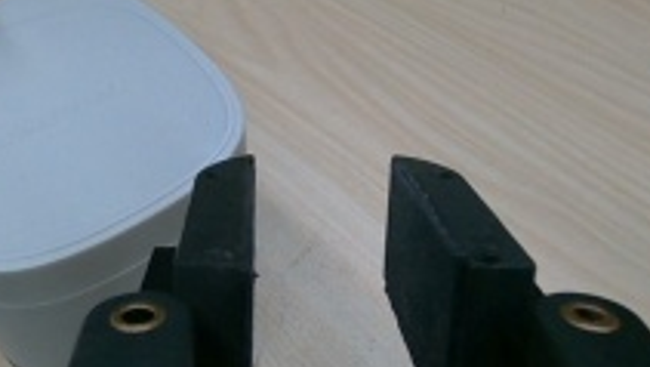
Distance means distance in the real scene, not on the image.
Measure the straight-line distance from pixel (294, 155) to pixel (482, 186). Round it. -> 8 cm.
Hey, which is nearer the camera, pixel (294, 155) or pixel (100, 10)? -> Pixel (100, 10).
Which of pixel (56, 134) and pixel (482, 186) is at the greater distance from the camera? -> Pixel (482, 186).
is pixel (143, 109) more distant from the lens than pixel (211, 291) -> Yes.
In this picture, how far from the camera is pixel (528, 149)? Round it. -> 30 cm.
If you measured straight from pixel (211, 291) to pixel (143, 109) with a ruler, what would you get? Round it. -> 8 cm.
